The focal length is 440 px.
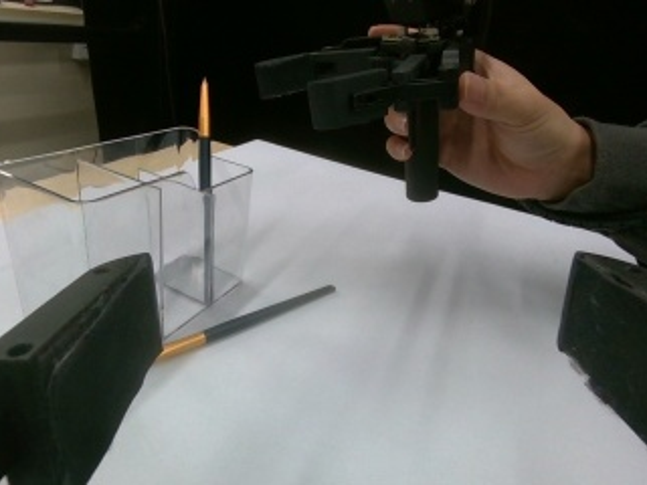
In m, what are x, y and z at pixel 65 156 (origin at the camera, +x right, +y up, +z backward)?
(-0.132, 0.044, -0.220)

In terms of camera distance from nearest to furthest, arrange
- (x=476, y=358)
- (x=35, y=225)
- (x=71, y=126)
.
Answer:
(x=35, y=225), (x=476, y=358), (x=71, y=126)

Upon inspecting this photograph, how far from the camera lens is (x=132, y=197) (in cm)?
19.1

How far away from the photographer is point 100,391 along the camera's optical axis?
0.222ft

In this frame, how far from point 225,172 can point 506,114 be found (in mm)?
177

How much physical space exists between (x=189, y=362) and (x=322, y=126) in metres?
0.148

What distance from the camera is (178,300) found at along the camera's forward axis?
252 mm

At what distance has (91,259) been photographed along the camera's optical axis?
184 mm

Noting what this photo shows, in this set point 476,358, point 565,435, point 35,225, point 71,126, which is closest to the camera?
point 35,225

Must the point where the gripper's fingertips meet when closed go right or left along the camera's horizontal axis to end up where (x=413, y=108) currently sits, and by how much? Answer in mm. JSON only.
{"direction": "right", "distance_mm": 48}

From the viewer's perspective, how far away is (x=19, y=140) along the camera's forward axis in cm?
145.8

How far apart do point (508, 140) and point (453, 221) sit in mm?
219

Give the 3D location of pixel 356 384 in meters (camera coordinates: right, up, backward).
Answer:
(0.019, -0.081, -0.249)

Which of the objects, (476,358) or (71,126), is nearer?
(476,358)

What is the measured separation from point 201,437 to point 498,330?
0.217 meters

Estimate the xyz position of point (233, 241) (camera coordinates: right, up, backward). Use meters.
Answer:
(-0.059, 0.001, -0.286)

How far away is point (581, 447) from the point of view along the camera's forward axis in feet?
0.769

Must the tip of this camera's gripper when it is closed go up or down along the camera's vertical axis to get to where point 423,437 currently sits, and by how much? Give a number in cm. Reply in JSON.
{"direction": "down", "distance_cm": 9.2}

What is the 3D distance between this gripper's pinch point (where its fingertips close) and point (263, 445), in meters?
0.132

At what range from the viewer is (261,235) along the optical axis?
388 millimetres

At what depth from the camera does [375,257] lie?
15.17 inches

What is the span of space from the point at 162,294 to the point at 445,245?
0.283m

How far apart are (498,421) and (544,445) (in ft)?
0.080

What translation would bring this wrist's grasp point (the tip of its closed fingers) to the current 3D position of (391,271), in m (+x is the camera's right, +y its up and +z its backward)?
(0.049, -0.017, -0.255)

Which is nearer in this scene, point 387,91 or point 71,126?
point 387,91

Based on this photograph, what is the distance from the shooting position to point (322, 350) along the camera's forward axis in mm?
269

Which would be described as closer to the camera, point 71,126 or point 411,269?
point 411,269
